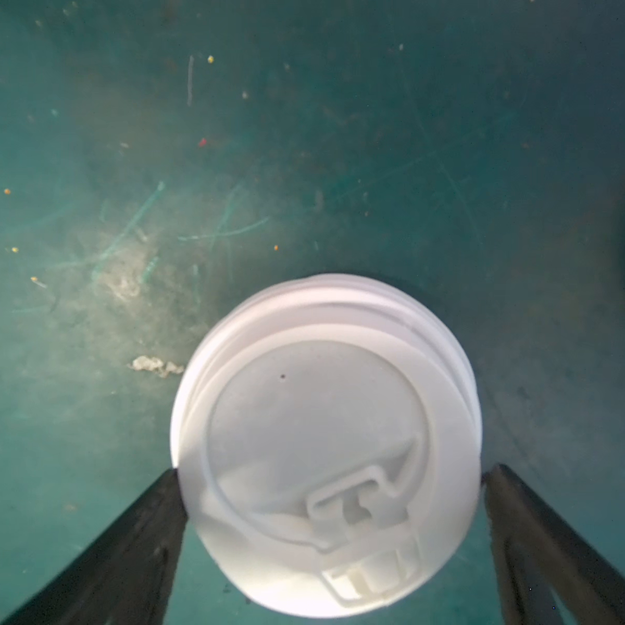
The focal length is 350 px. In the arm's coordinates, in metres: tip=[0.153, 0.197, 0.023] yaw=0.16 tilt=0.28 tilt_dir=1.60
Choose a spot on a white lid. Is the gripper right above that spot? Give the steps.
White lid: at (325, 415)
Going straight down, the gripper lands at: (328, 498)
Error right in the image ≈ -0.001 m
Error up in the image ≈ 0.024 m
Image right, in the arm's axes = (cos(yaw), sin(yaw)) = (cos(0.16), sin(0.16)) = (0.987, 0.159)
Image up, in the arm's axes = (-sin(yaw), cos(yaw)) = (-0.159, 0.987)
Move = error right * image right + error up * image up = -0.001 * (0.987, 0.159) + 0.024 * (-0.159, 0.987) = (-0.005, 0.024) m
New position = tip + move = (0.153, 0.197) + (-0.005, 0.024) = (0.148, 0.221) m
Length of the move = sqrt((-0.005)^2 + 0.024^2) = 0.025 m
Lined up (within 0.02 m)? 0.025 >= 0.02, so no
